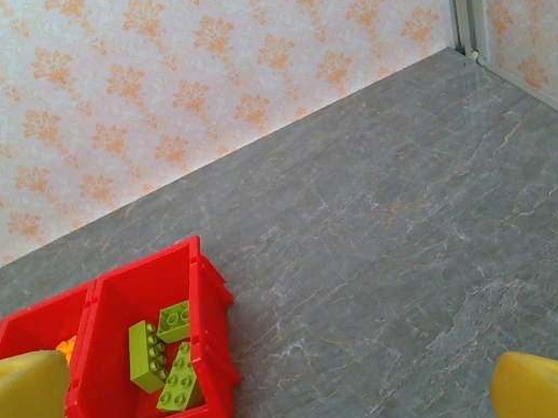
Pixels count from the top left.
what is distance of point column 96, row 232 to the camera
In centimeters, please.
66.1
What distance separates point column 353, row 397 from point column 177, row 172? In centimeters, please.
47.5
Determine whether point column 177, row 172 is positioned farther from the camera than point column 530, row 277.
Yes
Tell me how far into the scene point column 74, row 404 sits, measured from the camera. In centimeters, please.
33.0
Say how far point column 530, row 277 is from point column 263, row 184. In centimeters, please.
33.8
